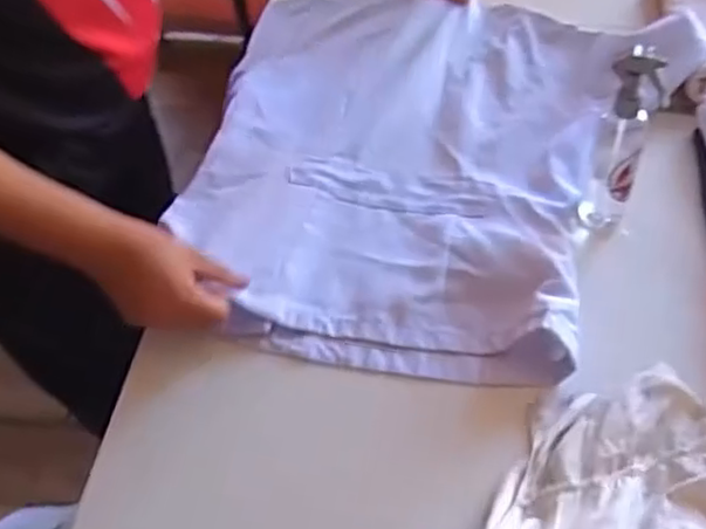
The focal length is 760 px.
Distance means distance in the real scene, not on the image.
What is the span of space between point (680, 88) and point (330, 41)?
1.426ft

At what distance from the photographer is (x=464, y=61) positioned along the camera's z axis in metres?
0.952

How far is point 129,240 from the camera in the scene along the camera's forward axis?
0.673m

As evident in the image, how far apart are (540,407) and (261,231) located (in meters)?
0.328

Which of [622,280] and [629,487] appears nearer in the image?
[629,487]

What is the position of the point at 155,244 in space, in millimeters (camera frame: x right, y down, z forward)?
(-161, -17, 688)

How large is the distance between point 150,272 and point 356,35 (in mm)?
450

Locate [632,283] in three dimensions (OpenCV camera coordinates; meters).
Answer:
(0.294, 0.020, 0.757)

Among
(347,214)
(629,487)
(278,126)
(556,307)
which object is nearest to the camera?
(629,487)

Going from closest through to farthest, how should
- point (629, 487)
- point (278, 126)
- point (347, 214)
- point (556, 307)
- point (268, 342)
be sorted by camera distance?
1. point (629, 487)
2. point (556, 307)
3. point (268, 342)
4. point (347, 214)
5. point (278, 126)

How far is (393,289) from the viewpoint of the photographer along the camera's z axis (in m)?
0.742

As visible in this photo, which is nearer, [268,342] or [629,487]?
[629,487]

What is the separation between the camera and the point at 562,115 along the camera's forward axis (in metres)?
0.877

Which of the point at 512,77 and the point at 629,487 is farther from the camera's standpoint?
the point at 512,77

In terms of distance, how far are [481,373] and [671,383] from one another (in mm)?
169

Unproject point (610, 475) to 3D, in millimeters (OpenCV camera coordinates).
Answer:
(208, 170, 583)

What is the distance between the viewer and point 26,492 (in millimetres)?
1525

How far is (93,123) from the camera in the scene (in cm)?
86.3

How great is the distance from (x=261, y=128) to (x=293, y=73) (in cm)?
9.7

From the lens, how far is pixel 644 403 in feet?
2.010

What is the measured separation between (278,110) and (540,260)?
37.8 centimetres

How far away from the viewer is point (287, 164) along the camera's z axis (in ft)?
2.720

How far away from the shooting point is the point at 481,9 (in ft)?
3.273
